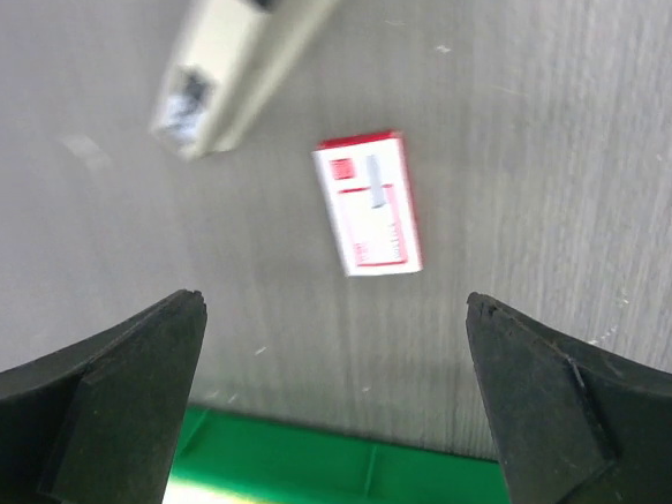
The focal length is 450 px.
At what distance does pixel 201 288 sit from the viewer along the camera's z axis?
0.288 metres

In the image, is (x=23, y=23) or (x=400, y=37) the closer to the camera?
(x=400, y=37)

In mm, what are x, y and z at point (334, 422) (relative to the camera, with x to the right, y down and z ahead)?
(-1, 118, 314)

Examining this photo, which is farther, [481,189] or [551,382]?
[481,189]

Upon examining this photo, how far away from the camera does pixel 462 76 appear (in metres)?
0.193

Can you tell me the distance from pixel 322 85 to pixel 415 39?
47 millimetres

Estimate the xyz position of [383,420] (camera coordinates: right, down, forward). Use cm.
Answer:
(3.1, 11.2, 30.1)

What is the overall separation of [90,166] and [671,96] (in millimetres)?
294

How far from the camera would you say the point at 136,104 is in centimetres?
24.0

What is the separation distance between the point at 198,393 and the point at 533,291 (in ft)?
0.799

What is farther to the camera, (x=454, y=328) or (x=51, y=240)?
(x=51, y=240)

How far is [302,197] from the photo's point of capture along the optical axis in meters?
0.240

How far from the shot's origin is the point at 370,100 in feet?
0.683

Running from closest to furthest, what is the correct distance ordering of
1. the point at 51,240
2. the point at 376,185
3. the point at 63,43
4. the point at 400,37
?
the point at 400,37
the point at 376,185
the point at 63,43
the point at 51,240

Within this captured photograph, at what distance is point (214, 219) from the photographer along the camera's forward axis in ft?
0.856

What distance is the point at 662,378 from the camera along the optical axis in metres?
0.078

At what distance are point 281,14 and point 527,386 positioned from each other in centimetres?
18.3

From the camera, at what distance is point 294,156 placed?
9.08 inches

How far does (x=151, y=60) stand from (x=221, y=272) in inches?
4.83

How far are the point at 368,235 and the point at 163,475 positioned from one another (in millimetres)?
142

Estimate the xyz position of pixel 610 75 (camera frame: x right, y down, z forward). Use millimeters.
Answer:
(111, -72, 179)

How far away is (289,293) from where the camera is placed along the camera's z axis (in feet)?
0.891

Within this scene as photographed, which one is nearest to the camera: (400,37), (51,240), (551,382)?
(551,382)
